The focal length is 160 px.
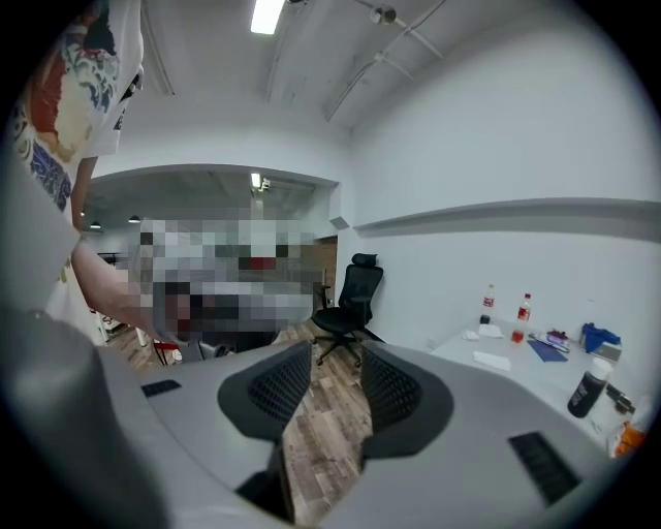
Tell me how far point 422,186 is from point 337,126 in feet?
6.135

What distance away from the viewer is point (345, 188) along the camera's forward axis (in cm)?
212.3

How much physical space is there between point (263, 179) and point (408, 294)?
403.3 centimetres

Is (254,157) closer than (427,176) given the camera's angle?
No

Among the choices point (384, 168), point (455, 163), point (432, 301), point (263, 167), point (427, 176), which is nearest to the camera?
point (455, 163)

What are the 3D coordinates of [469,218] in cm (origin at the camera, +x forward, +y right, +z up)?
(92.8, 103.3, 37.1)

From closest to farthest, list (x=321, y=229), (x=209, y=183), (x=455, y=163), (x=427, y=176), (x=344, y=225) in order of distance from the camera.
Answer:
1. (x=455, y=163)
2. (x=427, y=176)
3. (x=344, y=225)
4. (x=321, y=229)
5. (x=209, y=183)

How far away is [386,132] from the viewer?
1.414 metres

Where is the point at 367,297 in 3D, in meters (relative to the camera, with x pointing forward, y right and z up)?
(1.463, 0.340, -0.277)

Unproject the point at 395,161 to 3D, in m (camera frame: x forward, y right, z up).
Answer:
(1.380, 0.656, 1.097)

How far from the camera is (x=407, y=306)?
1.519 metres

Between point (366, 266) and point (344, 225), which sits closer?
point (366, 266)

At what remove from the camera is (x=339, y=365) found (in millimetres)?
1502

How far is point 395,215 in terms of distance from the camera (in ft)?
4.788

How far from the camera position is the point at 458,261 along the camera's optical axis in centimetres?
103.8

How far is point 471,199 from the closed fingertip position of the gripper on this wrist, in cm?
126.1

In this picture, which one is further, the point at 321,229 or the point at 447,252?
the point at 321,229

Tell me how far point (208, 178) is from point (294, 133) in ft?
13.652

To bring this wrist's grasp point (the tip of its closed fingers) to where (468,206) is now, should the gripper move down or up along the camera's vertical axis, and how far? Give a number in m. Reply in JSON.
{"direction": "up", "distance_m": 0.471}

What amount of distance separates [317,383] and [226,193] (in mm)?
5620

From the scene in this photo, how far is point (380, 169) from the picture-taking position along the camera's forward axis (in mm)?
1585

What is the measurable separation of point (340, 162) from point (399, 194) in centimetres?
122.5

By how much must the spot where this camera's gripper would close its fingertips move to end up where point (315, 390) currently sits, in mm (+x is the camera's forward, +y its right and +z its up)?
(1050, -129, -1000)

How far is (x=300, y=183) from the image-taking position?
12.843 feet

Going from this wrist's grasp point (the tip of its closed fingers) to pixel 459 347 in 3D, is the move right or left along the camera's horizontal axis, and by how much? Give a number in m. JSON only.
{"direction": "right", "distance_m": 0.571}

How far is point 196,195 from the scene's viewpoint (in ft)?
12.806

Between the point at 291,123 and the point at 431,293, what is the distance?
8.952ft
